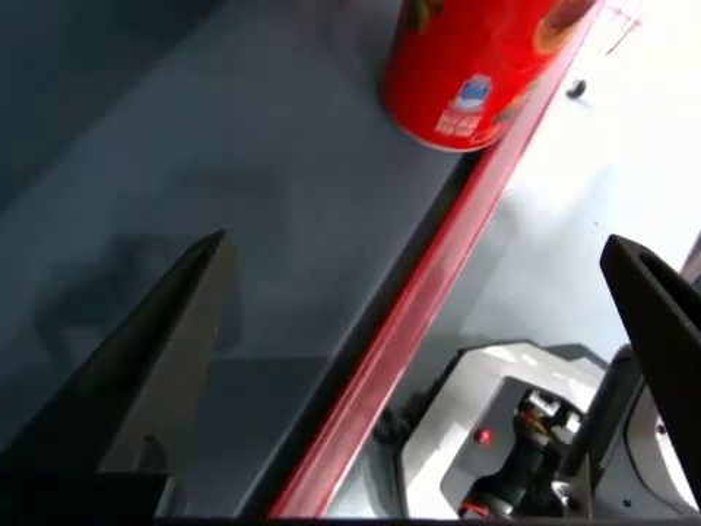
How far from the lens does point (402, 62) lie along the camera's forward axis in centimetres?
19.5

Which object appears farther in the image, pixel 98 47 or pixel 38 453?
pixel 98 47

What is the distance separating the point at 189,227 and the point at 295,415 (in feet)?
0.28

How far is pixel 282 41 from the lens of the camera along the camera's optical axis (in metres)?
0.23

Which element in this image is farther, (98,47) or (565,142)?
(565,142)

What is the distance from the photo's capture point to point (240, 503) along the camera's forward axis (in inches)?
6.50

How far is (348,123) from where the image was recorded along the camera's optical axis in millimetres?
221

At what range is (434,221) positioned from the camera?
0.21 meters

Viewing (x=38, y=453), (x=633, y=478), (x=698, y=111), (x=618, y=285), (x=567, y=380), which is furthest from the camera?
(x=698, y=111)

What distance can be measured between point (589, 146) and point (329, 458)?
1.46 meters

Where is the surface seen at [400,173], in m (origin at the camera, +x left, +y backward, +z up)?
(-0.023, -0.215, 0.040)

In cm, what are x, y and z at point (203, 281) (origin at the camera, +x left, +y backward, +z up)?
(3.3, -11.1, -0.4)

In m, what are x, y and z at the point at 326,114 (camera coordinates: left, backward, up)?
(0.011, -0.222, 0.067)

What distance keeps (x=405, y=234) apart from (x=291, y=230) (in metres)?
0.05

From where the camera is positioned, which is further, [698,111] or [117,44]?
[698,111]

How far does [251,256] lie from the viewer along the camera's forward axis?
195mm

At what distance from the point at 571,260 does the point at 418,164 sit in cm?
114.9

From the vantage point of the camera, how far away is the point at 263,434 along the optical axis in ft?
0.57

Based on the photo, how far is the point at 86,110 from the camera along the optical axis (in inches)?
8.28

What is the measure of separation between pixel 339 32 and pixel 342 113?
0.154 feet

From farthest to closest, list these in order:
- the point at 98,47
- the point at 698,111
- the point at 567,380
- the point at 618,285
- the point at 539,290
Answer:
the point at 698,111 → the point at 539,290 → the point at 567,380 → the point at 98,47 → the point at 618,285

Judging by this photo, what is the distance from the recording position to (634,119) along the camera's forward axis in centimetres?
142.3

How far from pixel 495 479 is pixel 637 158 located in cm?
104.1
